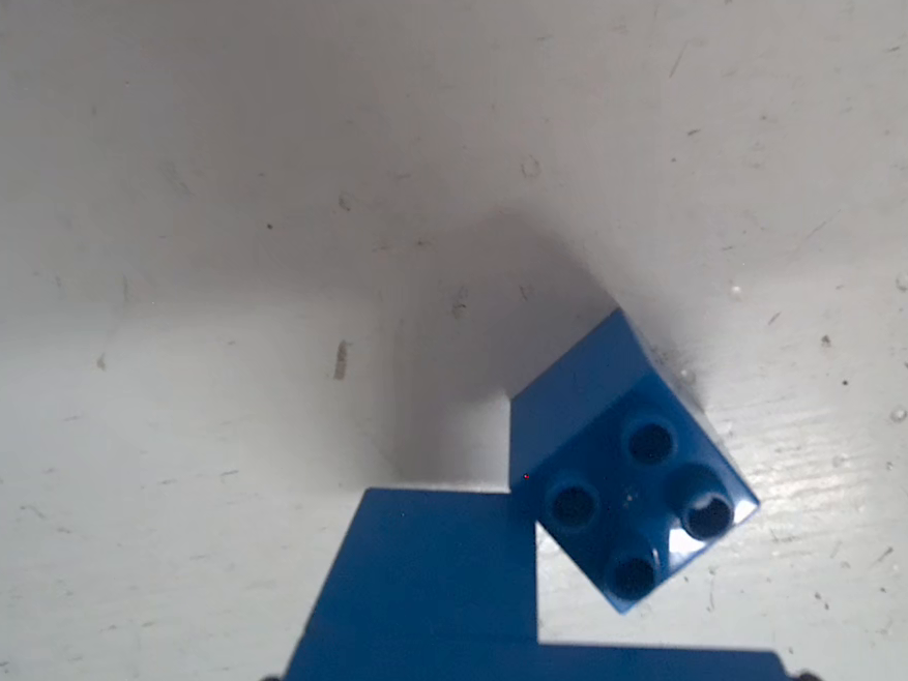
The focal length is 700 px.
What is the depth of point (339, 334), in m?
0.149
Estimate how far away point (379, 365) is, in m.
0.151
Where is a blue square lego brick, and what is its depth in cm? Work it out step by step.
Location: (623, 475)
Edges: (540, 523), (691, 407)
Apparent size = sqrt((691 - 540)^2 + (523 - 407)^2) = 190 px
Physical size: about 3.0 cm
Distance = focal length * physical size / apparent size = 700 * 3.0 / 190 = 11.1 cm
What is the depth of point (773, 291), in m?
0.148
